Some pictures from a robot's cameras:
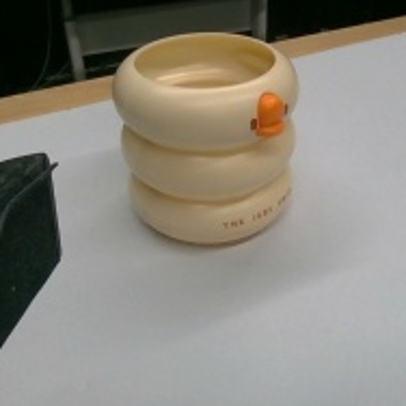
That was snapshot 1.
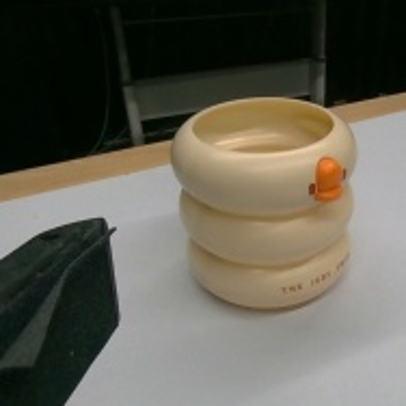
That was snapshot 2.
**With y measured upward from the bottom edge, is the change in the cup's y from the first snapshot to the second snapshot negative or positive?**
negative

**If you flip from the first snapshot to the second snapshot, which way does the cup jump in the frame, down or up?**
down

